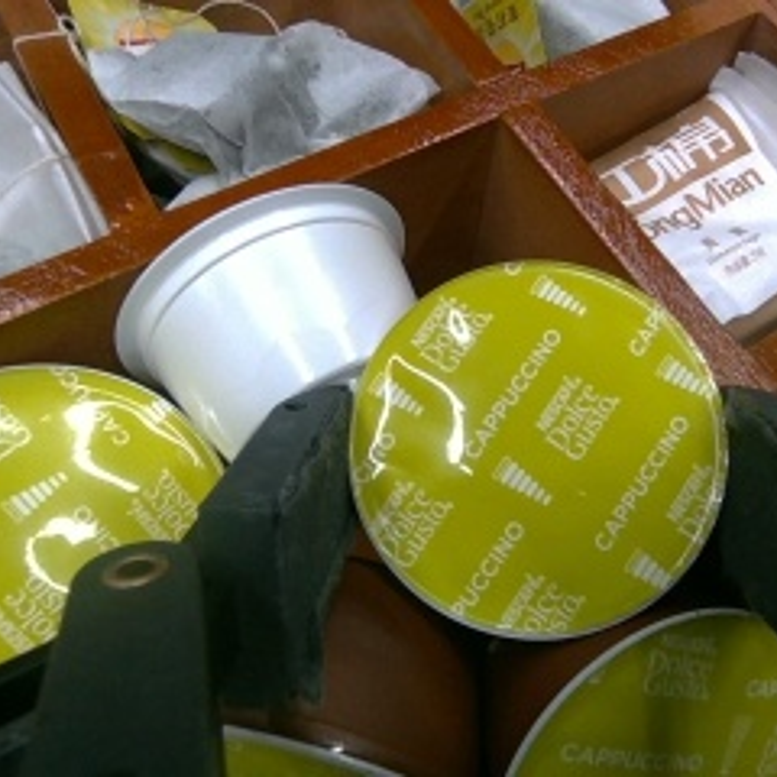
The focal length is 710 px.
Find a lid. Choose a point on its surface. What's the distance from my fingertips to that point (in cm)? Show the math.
Where the fingertips would meet: pixel (527, 429), depth: about 11.2 cm
Lid: pixel (535, 445), depth: about 8.3 cm
Forward = object depth - fingertip depth = 8.3 - 11.2 = -2.9 cm
Right of the fingertips: about -0.1 cm
Down from the fingertips: about 0.0 cm
Total distance = sqrt(forward^2 + right^2 + down^2) = sqrt((-2.9)^2 + (-0.1)^2 + 0.0^2) = 2.9 cm
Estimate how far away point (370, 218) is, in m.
0.117
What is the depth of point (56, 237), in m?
0.114
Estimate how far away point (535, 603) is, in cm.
8.0
